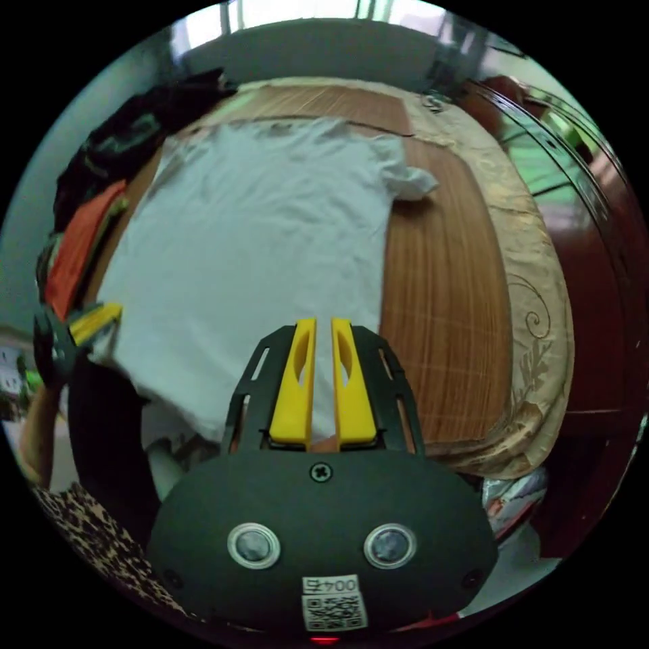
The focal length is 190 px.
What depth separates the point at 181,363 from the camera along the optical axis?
11.23 inches

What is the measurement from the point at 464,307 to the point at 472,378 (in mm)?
141

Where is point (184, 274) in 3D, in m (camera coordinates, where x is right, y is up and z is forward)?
(-0.285, 0.113, 0.313)

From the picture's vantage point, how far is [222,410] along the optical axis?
0.267 m

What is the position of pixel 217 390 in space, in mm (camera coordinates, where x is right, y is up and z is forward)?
(-180, -101, 277)

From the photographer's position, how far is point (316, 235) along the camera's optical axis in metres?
0.337

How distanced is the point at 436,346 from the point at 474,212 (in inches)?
17.17

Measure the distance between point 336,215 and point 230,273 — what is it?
9.52 inches

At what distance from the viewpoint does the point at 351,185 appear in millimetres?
368

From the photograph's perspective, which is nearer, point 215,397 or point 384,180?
point 215,397

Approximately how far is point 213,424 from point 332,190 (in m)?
0.524

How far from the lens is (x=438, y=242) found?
0.347 metres

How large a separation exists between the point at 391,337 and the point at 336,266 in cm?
15.9

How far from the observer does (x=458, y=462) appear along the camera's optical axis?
310mm

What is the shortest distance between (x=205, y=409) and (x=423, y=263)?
19.11 inches

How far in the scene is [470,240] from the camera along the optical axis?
1.156 feet

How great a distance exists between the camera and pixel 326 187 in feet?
1.191

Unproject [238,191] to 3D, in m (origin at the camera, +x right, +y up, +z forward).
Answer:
(-0.209, 0.334, 0.356)

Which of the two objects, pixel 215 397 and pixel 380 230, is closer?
pixel 215 397

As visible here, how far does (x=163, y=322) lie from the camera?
0.291 metres
